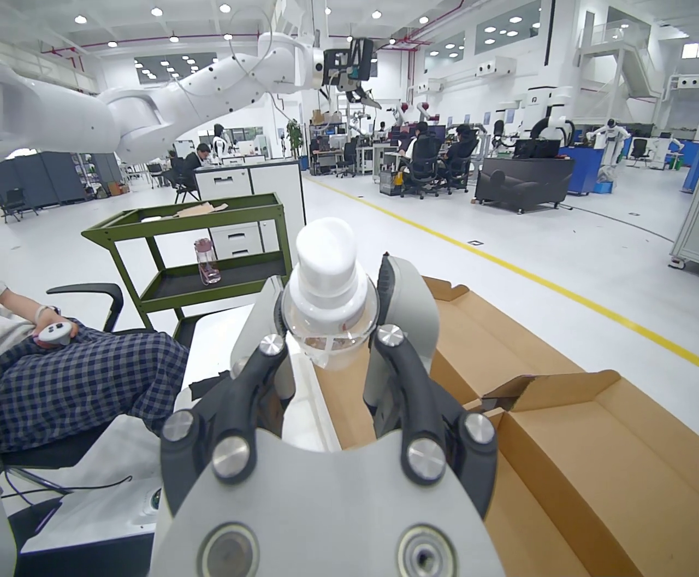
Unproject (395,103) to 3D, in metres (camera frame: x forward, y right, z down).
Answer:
(6.233, 1.353, -4.276)

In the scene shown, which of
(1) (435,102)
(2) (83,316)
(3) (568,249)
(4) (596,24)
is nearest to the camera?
(2) (83,316)

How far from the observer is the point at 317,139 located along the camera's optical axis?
6.07 m

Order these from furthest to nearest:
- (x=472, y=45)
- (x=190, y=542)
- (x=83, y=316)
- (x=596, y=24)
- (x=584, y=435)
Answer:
1. (x=472, y=45)
2. (x=596, y=24)
3. (x=83, y=316)
4. (x=584, y=435)
5. (x=190, y=542)

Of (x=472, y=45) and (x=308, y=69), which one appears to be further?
(x=472, y=45)

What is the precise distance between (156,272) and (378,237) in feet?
7.27

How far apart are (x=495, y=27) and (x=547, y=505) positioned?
7.69m

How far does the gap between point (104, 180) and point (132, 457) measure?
654.0 centimetres

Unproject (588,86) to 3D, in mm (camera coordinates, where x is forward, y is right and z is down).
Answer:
(4300, 4618, -3552)

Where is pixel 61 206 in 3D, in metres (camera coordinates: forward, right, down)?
(5.124, -5.842, -1.511)

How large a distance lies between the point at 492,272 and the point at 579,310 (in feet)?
2.02

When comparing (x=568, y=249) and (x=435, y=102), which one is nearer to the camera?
(x=568, y=249)

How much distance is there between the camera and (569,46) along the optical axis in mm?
4004

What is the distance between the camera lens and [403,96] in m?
6.30

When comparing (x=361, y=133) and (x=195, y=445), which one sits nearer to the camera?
(x=195, y=445)

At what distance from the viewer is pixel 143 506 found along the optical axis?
0.51 m

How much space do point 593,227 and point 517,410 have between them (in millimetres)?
3735

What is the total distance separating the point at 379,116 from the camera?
19.712ft

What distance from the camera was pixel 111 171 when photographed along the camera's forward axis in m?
5.30

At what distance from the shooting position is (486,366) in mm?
420

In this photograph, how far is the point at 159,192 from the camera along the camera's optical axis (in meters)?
5.35

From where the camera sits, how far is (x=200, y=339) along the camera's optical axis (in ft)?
2.05

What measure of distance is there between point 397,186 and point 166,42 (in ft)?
20.77
